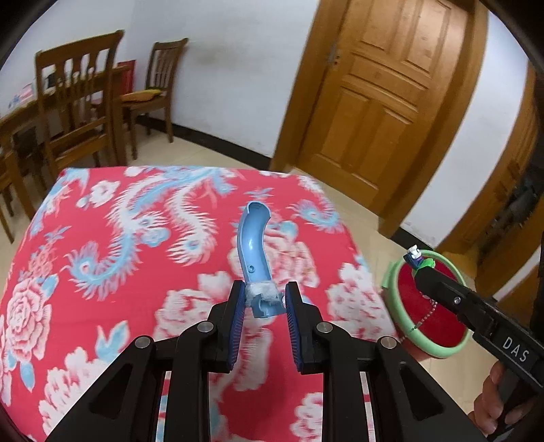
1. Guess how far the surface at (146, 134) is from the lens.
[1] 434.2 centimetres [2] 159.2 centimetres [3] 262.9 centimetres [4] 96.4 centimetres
[2] 159.2 centimetres
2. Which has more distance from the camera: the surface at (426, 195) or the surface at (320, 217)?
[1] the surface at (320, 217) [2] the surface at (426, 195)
[2] the surface at (426, 195)
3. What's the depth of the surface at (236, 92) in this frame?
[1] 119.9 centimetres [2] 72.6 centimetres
[1] 119.9 centimetres
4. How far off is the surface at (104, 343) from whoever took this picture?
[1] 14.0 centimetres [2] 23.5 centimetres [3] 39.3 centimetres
[1] 14.0 centimetres
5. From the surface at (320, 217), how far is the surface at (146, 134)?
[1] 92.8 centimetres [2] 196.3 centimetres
[2] 196.3 centimetres
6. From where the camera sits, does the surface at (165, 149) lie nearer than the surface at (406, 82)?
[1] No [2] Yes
[1] No
